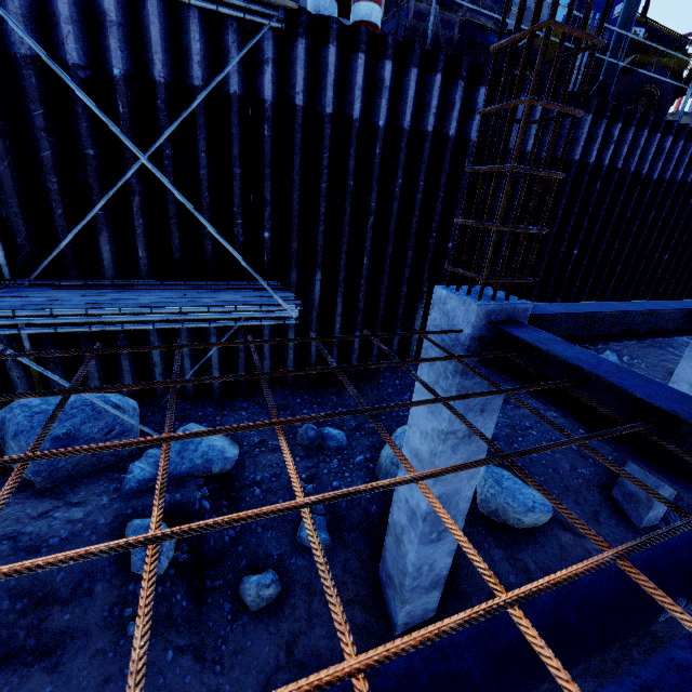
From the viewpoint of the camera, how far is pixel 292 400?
23.9ft

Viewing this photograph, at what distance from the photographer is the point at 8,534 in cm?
395

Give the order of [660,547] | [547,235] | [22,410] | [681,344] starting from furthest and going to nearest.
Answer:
[681,344] → [547,235] → [22,410] → [660,547]

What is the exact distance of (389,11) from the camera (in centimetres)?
711

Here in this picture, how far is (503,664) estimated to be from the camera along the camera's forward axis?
2.97 m

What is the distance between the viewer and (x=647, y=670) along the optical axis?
10.1 feet

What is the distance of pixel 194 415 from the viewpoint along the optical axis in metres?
6.57

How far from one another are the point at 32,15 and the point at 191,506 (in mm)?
6525

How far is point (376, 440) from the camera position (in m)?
6.61

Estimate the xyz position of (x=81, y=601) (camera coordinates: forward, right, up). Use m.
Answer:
(3.81, -2.91, -2.81)

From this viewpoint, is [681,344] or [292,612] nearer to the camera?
[292,612]

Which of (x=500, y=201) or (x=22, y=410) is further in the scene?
(x=500, y=201)

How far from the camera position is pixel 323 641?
4.47 metres

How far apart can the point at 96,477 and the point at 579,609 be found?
5967 millimetres

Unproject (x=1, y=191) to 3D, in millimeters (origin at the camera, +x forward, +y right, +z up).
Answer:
(4793, -4771, 2134)

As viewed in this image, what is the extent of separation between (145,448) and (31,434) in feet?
5.54

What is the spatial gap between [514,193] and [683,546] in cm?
683

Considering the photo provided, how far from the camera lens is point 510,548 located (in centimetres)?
540

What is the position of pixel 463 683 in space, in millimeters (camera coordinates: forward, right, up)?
(2822, 957, -2756)

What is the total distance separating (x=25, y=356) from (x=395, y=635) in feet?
16.9

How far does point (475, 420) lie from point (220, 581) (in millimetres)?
3979

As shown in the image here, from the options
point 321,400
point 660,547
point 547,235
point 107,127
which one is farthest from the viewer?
point 547,235
